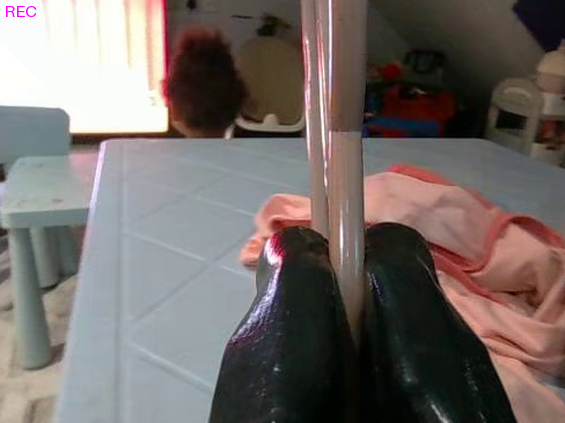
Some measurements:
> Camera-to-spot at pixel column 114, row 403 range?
~22.7 cm
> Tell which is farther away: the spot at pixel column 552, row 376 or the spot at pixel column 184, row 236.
the spot at pixel column 184, row 236
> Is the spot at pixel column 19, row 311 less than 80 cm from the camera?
no
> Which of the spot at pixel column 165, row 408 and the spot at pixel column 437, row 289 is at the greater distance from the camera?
the spot at pixel column 165, row 408
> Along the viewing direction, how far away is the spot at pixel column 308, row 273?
~7.1 cm
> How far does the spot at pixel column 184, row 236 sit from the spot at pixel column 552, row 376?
~29.8 cm
